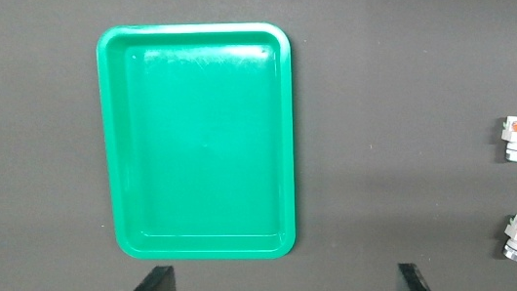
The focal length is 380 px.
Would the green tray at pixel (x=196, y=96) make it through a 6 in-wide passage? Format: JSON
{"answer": false}

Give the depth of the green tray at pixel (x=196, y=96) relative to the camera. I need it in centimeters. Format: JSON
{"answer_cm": 54.2}

